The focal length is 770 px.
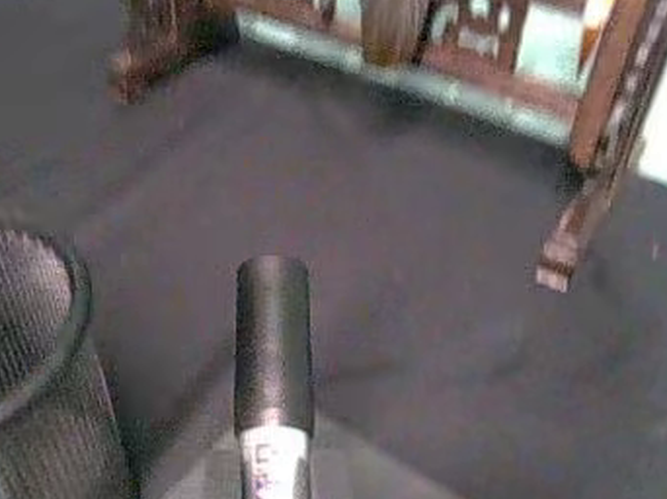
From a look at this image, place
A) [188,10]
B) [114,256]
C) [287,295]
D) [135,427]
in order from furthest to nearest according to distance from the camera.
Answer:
1. [188,10]
2. [114,256]
3. [135,427]
4. [287,295]

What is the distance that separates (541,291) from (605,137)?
6.8 cm

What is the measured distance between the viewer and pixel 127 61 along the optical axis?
419 millimetres

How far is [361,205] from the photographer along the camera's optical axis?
1.211 feet

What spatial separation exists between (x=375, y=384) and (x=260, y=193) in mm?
123

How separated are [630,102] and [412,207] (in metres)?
0.107

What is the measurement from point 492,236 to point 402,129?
9.0cm

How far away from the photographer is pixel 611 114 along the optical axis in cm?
30.4

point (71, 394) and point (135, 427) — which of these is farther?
point (135, 427)

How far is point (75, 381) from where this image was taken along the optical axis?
0.187 meters

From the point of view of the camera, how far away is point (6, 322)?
0.697 feet

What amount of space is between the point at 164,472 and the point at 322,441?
5.6 cm

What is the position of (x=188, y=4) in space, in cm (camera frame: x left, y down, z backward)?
(8.2, -13.8, -42.2)

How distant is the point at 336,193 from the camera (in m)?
0.376

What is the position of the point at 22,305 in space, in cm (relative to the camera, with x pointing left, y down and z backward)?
(9.0, 1.6, -21.4)

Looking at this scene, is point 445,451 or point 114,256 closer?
point 445,451

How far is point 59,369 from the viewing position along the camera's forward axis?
16.9 cm

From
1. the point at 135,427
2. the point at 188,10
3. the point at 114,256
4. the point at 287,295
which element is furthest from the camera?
the point at 188,10

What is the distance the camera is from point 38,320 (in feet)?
0.698

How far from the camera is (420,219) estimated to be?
363 mm

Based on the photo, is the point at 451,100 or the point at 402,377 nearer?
the point at 402,377

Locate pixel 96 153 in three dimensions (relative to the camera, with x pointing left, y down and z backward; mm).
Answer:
(125, -51, -393)

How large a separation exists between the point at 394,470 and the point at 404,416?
0.075ft
